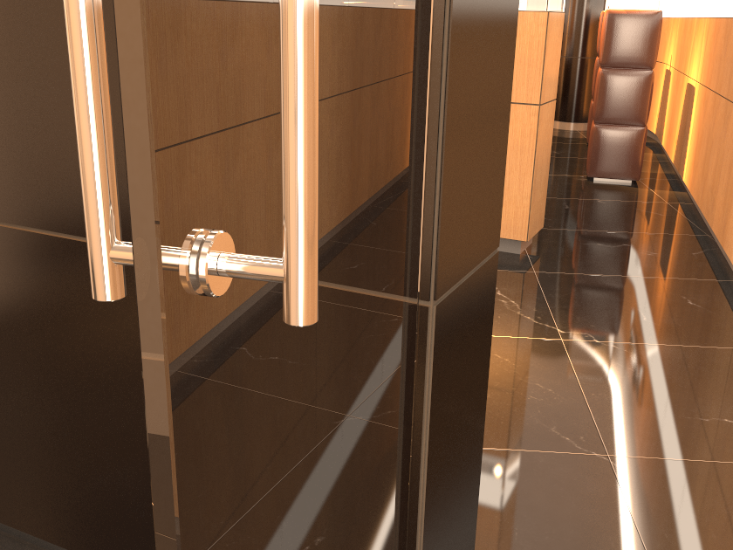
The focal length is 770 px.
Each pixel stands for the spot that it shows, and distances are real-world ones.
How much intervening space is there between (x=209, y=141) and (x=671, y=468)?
8.08 feet

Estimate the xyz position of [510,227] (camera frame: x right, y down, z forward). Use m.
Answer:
(0.90, -0.29, 4.79)

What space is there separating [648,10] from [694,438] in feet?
16.0

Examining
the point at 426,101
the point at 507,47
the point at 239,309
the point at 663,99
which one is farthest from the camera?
the point at 663,99

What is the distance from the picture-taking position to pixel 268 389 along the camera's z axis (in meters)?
0.68

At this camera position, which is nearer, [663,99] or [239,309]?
[239,309]

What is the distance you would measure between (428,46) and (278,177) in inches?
25.5

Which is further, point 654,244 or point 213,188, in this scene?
point 654,244

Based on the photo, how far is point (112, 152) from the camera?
54cm

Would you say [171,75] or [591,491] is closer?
[171,75]

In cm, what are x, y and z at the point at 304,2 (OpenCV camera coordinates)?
(-4, -16, 46)

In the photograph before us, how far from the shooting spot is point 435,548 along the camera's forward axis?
5.37 ft

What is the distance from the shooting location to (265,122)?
0.61 m

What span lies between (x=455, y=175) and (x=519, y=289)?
2973mm

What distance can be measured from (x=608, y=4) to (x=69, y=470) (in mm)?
8177

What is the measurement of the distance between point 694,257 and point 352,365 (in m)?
4.46

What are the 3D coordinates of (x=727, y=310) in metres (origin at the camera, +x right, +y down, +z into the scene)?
(1.88, 0.18, 4.01)

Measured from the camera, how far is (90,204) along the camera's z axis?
0.54 m

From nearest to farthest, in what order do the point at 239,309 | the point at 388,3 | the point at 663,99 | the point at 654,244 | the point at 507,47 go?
the point at 239,309 < the point at 388,3 < the point at 507,47 < the point at 654,244 < the point at 663,99

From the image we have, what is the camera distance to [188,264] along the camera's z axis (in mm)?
512

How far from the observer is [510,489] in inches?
96.4

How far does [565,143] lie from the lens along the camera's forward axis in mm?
9173

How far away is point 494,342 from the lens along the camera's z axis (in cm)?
354
